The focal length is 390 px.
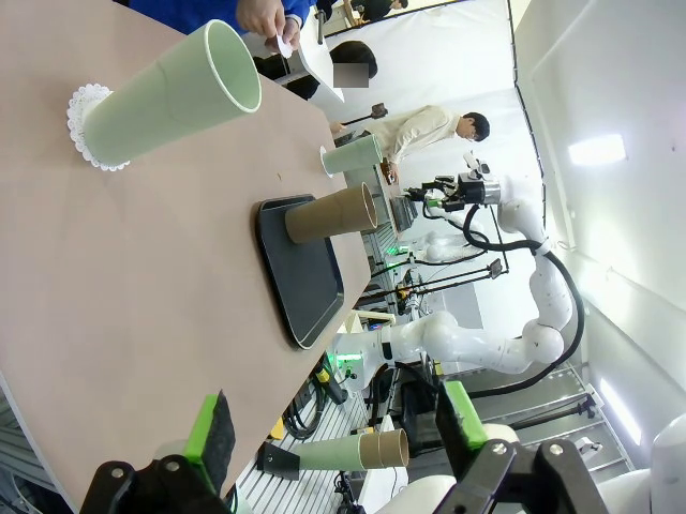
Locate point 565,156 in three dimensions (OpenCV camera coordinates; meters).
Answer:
(2.153, -0.991, 3.192)

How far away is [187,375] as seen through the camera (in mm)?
373

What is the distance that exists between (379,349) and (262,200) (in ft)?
2.25

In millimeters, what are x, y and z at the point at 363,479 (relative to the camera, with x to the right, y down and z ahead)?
(73, 663, 1050)

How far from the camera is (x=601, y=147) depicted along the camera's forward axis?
244.6cm

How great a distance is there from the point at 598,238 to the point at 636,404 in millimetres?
1580

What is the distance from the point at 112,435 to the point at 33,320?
114 mm

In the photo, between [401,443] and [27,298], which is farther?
[401,443]

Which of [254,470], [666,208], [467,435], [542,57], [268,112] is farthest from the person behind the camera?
[542,57]

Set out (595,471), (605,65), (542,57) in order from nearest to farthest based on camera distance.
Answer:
(605,65)
(595,471)
(542,57)

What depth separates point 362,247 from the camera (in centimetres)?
127.8

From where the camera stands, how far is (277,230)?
66.4 centimetres

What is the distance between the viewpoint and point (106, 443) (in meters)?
0.25

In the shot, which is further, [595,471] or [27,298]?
[595,471]

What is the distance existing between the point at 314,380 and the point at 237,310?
58.6 centimetres

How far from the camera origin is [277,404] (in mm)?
529

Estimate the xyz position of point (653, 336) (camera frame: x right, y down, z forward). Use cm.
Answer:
(241.7, 58.8, 225.9)

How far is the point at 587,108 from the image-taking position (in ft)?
8.18

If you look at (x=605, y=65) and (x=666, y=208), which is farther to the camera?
(x=605, y=65)

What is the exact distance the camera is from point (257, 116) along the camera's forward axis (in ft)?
2.31

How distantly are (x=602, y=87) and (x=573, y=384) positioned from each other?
3201 mm

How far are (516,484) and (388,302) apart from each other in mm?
2624

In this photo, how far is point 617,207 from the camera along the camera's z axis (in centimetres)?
250.2
